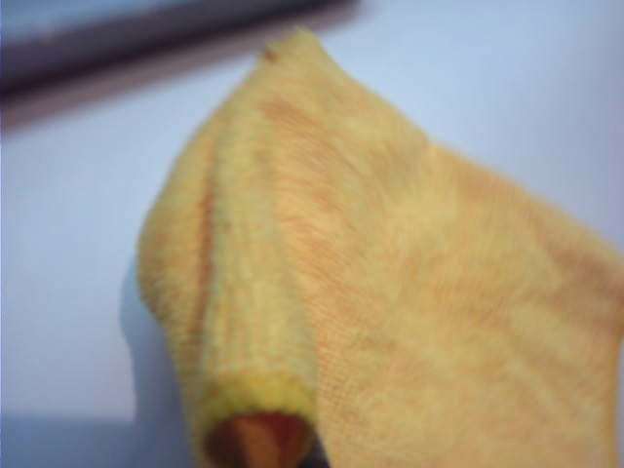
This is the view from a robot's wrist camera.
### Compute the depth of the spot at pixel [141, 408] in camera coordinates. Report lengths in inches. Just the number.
4.5

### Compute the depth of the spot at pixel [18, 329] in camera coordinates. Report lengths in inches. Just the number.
4.5

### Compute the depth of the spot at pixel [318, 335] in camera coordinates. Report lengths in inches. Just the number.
4.4

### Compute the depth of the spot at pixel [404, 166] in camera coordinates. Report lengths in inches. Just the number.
5.8

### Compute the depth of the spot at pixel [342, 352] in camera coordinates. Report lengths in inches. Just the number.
4.4

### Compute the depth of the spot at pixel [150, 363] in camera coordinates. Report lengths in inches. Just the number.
4.7

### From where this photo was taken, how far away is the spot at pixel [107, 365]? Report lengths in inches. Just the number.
4.6

